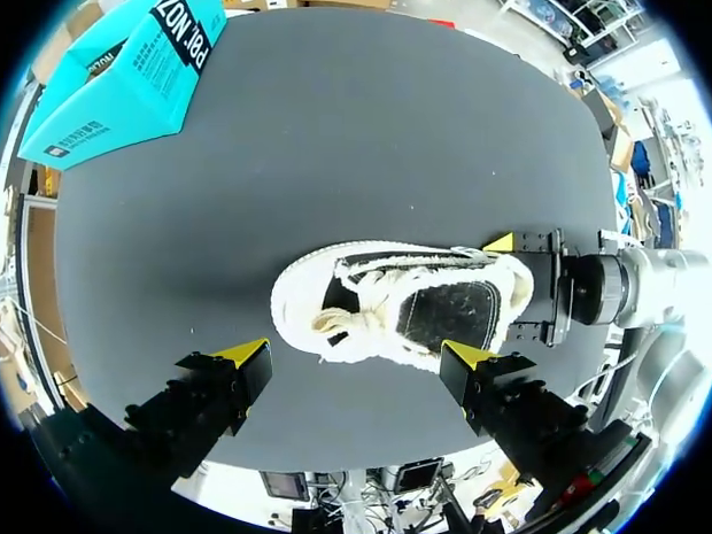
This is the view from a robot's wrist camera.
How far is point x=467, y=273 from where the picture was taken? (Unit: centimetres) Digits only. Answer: 14.8
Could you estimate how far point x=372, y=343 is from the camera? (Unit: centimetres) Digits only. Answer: 16.0
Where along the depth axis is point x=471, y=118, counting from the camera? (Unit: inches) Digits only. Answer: 9.4
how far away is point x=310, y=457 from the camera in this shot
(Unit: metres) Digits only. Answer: 0.248
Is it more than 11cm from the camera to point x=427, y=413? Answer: yep
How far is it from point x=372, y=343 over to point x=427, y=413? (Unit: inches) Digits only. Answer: 7.5
